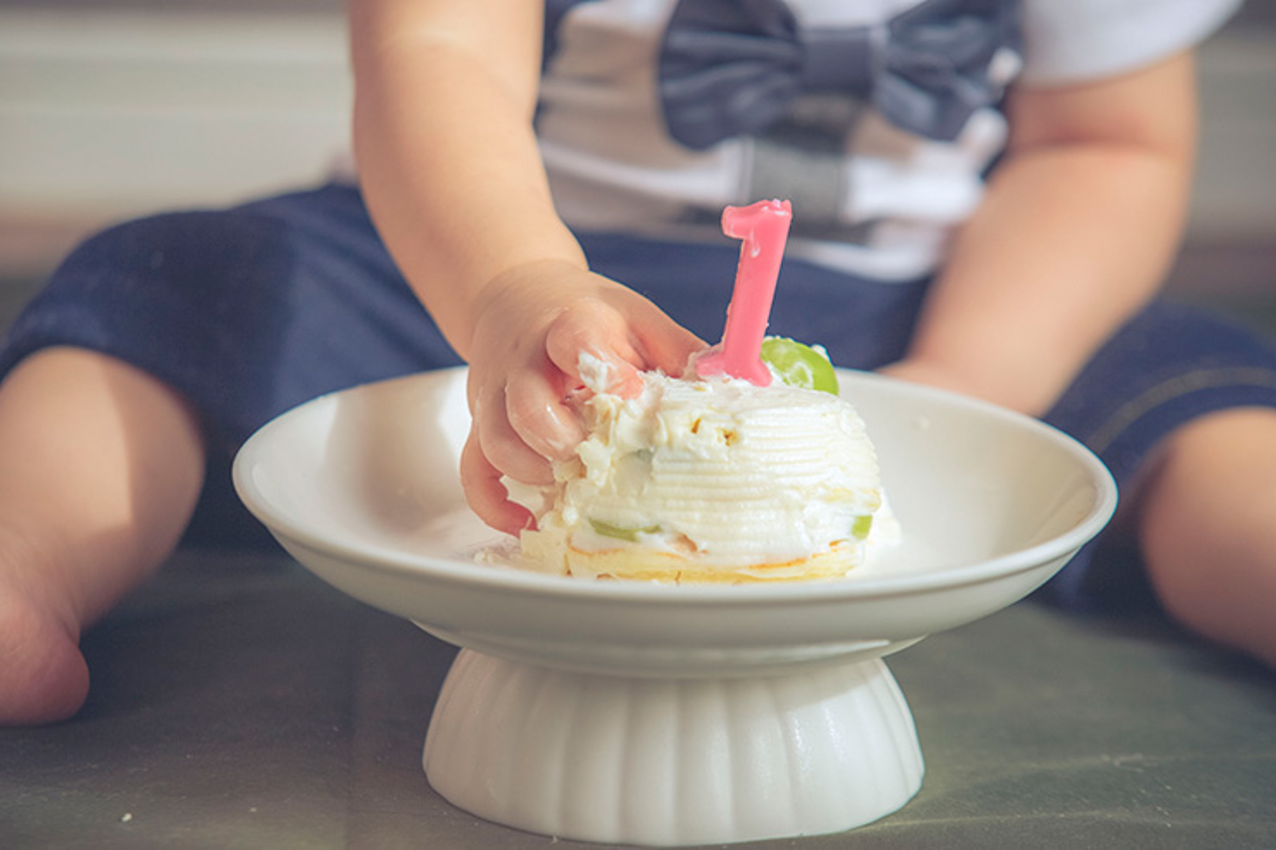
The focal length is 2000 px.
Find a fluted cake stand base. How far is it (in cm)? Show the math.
Location: (673, 750)
Opposite edges: (428, 747), (921, 757)
Size in pixels = sqrt((921 - 428)^2 + (757 - 747)^2) = 493 px
True size ≈ 12.2 cm
Depth = focal length * true size / size in pixels = 2000 * 12.2 / 493 = 49.5 cm
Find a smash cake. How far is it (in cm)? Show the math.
Location: (719, 461)
Opposite edges: (547, 571), (833, 378)
Size in pixels = sqrt((833 - 547)^2 + (571 - 378)^2) = 345 px
True size ≈ 8.3 cm
Depth = focal length * true size / size in pixels = 2000 * 8.3 / 345 = 48.1 cm
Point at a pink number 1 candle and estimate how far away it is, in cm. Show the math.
Location: (750, 290)
Opposite edges: (735, 376), (766, 200)
Size in pixels = sqrt((766 - 735)^2 + (376 - 200)^2) = 179 px
True size ≈ 4.4 cm
Depth = focal length * true size / size in pixels = 2000 * 4.4 / 179 = 49.2 cm
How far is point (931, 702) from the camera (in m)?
0.594
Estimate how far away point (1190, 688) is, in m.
0.621
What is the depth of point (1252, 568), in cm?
63.7
